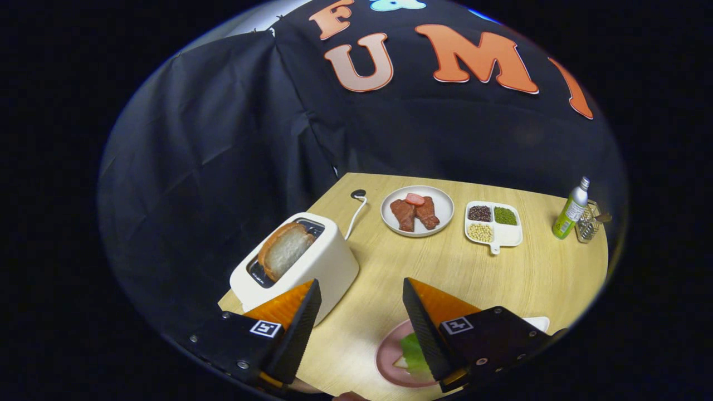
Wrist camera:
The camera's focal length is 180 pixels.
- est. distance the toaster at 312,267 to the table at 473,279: 0.31m
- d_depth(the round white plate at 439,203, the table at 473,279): 0.21m
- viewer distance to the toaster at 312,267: 0.24m
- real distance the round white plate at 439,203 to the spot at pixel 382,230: 0.20m
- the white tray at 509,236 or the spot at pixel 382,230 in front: The white tray at 509,236
